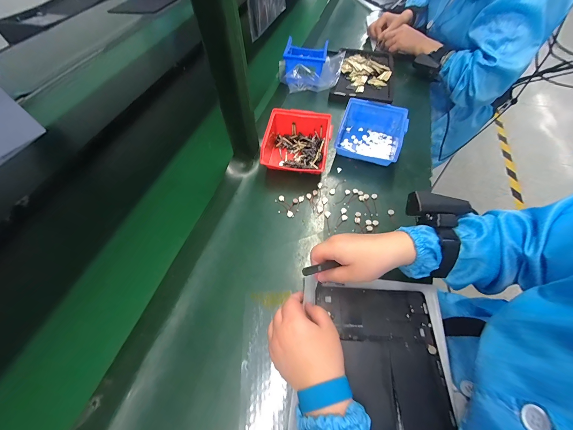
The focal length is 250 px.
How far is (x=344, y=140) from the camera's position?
53.9cm

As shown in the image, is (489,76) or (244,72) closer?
(244,72)

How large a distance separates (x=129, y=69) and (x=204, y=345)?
2.724ft

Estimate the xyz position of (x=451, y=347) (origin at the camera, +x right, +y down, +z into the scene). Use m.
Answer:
(0.251, 0.201, 0.375)

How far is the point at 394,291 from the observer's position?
0.358 m

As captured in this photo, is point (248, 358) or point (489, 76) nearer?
point (248, 358)

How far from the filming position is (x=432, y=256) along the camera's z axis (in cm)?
29.0

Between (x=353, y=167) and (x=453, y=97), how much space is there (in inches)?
15.14

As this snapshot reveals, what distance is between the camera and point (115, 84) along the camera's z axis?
0.752 metres

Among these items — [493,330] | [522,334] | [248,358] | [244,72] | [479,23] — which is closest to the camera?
[522,334]

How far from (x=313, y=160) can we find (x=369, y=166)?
0.114 metres

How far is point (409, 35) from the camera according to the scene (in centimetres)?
67.2

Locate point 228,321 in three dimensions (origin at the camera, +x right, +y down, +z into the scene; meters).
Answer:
(-0.079, 0.147, 0.341)

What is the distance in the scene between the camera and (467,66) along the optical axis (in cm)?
57.6

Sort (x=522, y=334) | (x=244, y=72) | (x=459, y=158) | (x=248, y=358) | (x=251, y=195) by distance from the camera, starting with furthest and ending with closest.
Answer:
(x=459, y=158) → (x=251, y=195) → (x=244, y=72) → (x=248, y=358) → (x=522, y=334)

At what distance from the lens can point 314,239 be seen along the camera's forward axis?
0.411 m

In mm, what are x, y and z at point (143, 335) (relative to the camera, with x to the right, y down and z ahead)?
(-192, 162, 334)

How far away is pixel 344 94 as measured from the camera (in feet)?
2.001

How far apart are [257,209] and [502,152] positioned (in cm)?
157.1

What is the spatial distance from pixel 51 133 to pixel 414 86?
3.317 feet

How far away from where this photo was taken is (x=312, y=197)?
45.6 cm

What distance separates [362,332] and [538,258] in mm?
212

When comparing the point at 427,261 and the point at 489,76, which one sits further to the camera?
the point at 489,76
